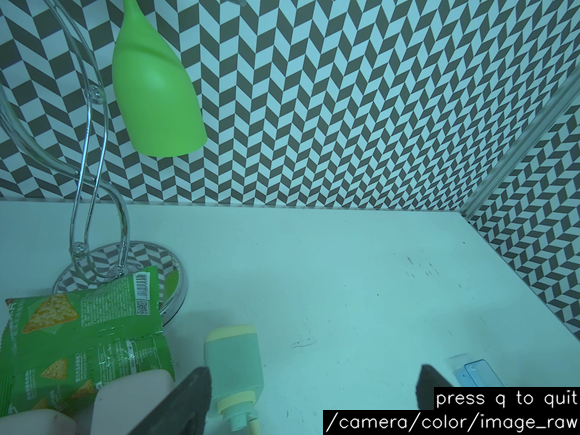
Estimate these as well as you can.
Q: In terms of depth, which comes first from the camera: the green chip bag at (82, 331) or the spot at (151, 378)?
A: The spot at (151, 378) is closer.
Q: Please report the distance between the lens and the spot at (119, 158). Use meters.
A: Approximately 0.423 meters.
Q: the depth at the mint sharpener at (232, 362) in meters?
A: About 0.231 meters.
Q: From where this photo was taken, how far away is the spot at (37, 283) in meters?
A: It's 0.336 meters away.
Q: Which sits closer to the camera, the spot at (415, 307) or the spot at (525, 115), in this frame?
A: The spot at (415, 307) is closer to the camera.
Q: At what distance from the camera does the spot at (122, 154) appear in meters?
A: 0.421 meters from the camera.
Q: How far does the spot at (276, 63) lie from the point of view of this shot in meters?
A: I'd estimate 0.380 meters.
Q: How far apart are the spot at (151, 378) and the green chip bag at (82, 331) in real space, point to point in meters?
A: Somewhere around 0.095 meters.
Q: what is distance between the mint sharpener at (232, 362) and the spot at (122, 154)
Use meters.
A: Best guess: 0.367 meters.
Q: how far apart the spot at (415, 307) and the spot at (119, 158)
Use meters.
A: I get 0.576 meters.
